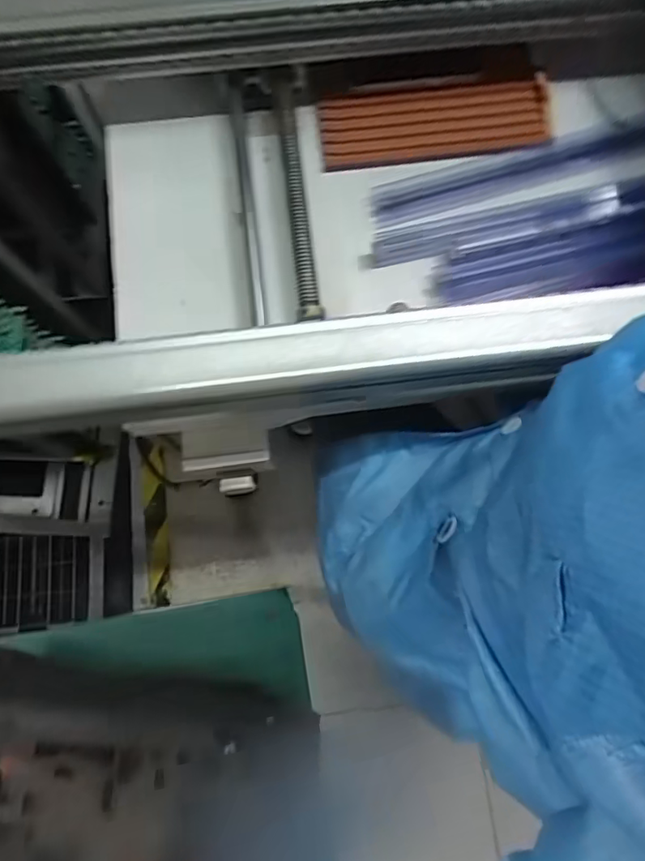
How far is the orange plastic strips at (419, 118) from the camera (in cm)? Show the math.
Edge pixels: (320, 136), (549, 111)
Real size ≈ 23.4 cm
Size in pixels = √((549 - 320)² + (136 - 111)²) = 230 px
Focal length ≈ 540 px
Depth = focal length · real size / size in pixels = 540 · 23.4 / 230 = 54.9 cm
